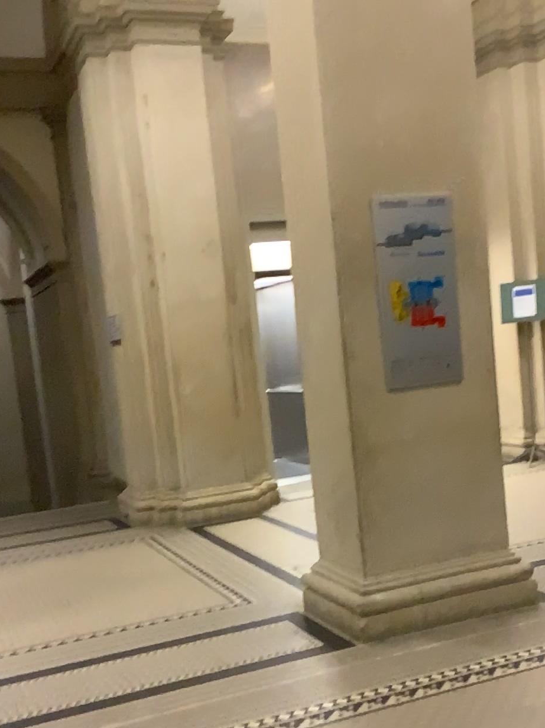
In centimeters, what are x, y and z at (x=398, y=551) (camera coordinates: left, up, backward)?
(-61, -91, -449)

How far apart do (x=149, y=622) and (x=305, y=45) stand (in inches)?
116

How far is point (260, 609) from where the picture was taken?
4849mm

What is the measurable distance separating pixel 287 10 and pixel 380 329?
151cm

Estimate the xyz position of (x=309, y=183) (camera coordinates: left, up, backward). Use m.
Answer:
(-0.18, 0.85, -4.52)

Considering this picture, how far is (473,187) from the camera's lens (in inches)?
185

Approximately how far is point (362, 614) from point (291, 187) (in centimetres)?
206

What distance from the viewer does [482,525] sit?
4.68 metres

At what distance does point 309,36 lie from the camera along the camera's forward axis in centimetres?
440

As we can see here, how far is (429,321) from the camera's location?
180 inches

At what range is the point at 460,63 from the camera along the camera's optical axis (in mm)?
4674

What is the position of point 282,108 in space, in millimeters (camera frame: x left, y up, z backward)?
(-51, 1196, -4518)

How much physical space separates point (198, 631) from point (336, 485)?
1.03 metres

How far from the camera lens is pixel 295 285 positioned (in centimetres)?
475

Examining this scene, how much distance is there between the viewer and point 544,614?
176 inches

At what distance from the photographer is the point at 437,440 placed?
4.58 meters
